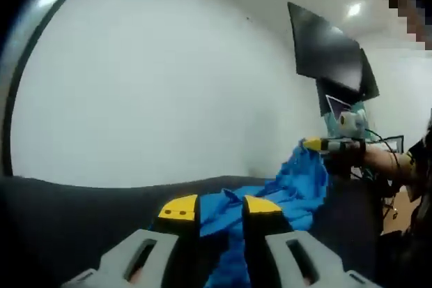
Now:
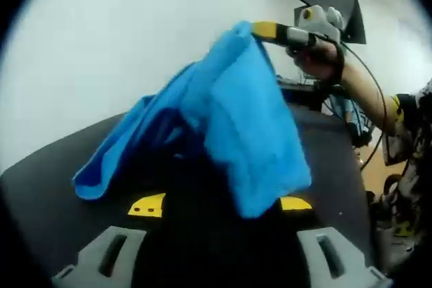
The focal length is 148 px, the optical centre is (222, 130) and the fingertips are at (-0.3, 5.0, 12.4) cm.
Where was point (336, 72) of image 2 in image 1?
[359, 157]
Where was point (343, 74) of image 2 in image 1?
[364, 158]
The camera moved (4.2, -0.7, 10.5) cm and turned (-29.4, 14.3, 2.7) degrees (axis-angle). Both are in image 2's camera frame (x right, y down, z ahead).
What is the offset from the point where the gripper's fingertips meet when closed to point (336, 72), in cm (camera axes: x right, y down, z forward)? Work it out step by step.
In image 1: (359, 157)
Lens distortion: too large to triangulate
Estimated depth: about 18.4 cm
Right of the camera: about 19.6 cm
Down from the camera: about -10.1 cm
Offset = (right, down, depth) - fingertips = (19.6, -10.1, 18.4) - (-0.3, 5.0, 12.4) = (19.9, -15.1, 6.0) cm
Between the fingers? no
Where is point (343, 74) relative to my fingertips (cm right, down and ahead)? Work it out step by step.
In image 1: (364, 158)
Lens distortion: too large to triangulate
Estimated depth: about 18.1 cm
Right of the camera: about 21.2 cm
Down from the camera: about -9.8 cm
Offset = (right, down, depth) - fingertips = (21.2, -9.8, 18.1) - (-0.3, 5.0, 12.4) = (21.5, -14.8, 5.7) cm
Between the fingers? no
